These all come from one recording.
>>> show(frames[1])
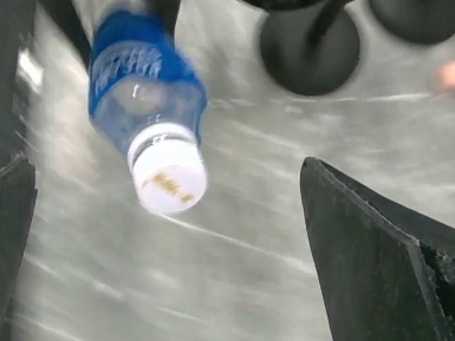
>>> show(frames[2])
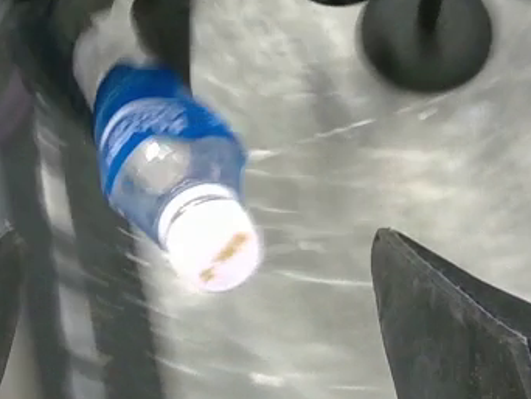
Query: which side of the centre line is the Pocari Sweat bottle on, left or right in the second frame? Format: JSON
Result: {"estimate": "left"}
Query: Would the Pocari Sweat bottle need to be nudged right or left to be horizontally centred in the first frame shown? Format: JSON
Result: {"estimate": "right"}
